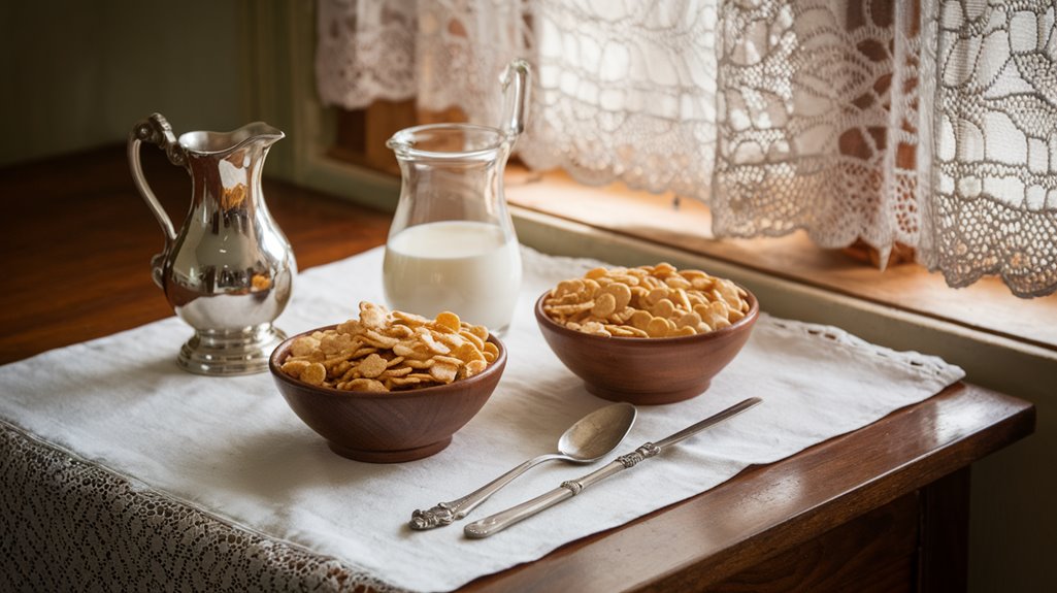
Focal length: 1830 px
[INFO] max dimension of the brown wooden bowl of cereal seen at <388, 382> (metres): 0.14
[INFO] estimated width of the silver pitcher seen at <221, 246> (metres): 0.10
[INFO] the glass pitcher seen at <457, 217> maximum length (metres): 0.20
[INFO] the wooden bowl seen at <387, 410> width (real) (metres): 0.12
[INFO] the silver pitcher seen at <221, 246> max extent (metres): 0.18
